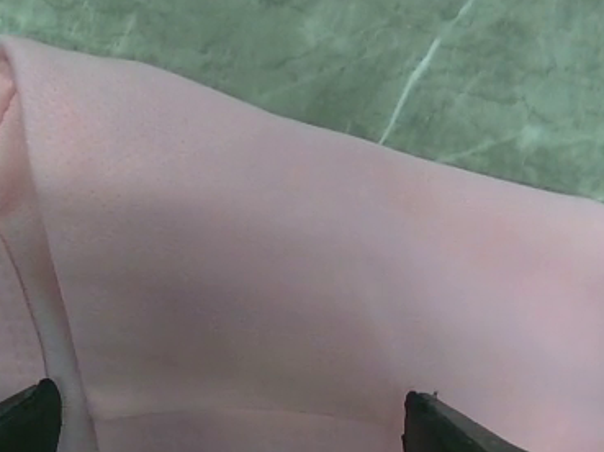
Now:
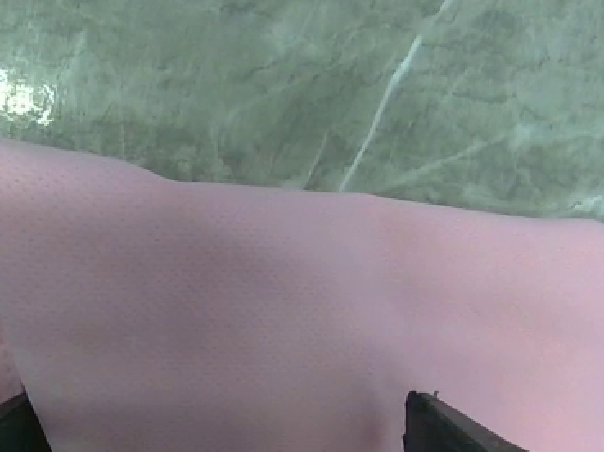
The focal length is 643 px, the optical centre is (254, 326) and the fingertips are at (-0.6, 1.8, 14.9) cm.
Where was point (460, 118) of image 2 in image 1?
[472, 116]
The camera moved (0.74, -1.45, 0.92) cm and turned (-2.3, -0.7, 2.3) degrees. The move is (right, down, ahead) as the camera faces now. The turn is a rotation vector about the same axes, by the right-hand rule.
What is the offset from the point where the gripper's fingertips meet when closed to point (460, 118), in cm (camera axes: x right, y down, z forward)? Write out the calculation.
In image 1: (472, 116)
Lens distortion: small
With the camera's turn undone = (472, 116) rotated by (2.3, 0.7, -2.3) degrees = (475, 77)
Parallax in y = 77 − 118 = -41 px
Pixels from centre = 77 − 326 = -249 px
Depth = (focal length × move down − pixels from centre × move ahead) / parallax = (643 × (-1.45) − (-249) × 0.92) / (-41) = (-932.35 − (-229.08)) / (-41) = -703.27 / (-41) = 17.2 cm
Right of the camera = (x − centre x) × depth / focal length = (460 − 254) × 17.2 / 643 = 5.5 cm
Down from the camera = (y − centre y) × depth / focal length = (118 − 326) × 17.2 / 643 = -5.6 cm
Offset = (right, down, depth) − fingertips = (5.5, -5.6, 17.2) − (-0.6, 1.8, 14.9) = (6.1, -7.4, 2.3) cm
Would closing now pinch that exact spot? no
